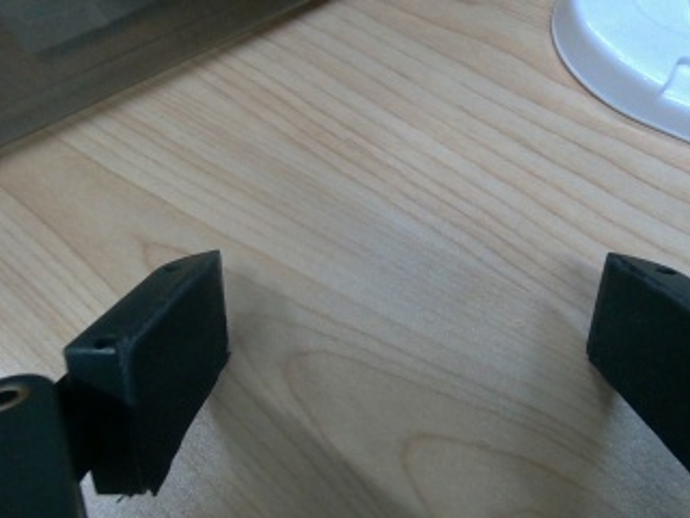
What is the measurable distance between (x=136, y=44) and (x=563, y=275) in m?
0.145

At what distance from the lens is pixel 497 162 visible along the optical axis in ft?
0.406

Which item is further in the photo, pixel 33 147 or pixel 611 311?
pixel 33 147

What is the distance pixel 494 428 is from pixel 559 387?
0.055ft

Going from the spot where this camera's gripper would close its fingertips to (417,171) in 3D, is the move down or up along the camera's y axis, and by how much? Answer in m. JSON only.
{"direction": "up", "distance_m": 0.029}

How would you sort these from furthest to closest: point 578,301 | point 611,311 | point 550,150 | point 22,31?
1. point 22,31
2. point 550,150
3. point 578,301
4. point 611,311

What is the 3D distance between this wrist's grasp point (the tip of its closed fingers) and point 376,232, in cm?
1.4

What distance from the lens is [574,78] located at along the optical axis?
13.8 centimetres

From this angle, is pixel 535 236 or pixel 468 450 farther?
pixel 535 236

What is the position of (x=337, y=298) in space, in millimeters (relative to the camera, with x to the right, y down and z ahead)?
(-2, 9, 107)

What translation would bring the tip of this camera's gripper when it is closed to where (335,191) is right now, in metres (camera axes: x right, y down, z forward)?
(-0.015, -0.024, 0.009)

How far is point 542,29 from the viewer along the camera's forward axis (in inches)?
5.85

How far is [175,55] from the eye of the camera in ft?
0.485

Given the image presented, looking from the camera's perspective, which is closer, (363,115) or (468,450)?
(468,450)

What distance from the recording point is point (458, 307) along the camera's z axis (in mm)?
105

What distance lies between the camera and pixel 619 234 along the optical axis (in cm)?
11.2

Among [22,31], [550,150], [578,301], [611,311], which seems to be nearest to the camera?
[611,311]

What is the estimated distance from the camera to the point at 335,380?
3.88 inches

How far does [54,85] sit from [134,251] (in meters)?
0.069

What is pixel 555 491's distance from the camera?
87 millimetres

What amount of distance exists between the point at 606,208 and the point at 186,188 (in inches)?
4.25

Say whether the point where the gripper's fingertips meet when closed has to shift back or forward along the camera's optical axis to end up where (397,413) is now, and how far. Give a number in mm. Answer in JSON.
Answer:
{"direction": "back", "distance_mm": 17}

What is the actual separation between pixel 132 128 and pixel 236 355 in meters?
0.075

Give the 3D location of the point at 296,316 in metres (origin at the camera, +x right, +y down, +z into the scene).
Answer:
(-0.011, 0.013, 0.106)

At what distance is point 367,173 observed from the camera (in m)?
0.124

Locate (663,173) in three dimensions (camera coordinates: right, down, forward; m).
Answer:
(0.084, -0.023, 0.120)

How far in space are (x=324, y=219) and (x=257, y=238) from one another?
17 millimetres
